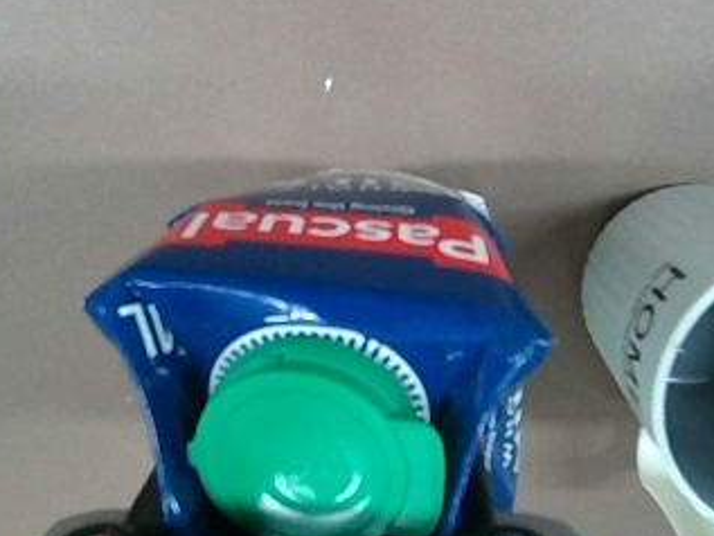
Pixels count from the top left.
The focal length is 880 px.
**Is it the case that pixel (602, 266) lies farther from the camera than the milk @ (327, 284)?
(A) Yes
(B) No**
A

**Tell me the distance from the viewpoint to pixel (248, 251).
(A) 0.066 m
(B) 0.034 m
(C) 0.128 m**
C

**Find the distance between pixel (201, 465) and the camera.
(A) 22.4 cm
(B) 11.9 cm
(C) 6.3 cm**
B

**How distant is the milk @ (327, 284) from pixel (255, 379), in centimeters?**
1.6 cm

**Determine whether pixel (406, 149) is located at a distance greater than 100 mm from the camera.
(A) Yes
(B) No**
A

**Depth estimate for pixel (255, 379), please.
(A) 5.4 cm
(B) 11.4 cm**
B

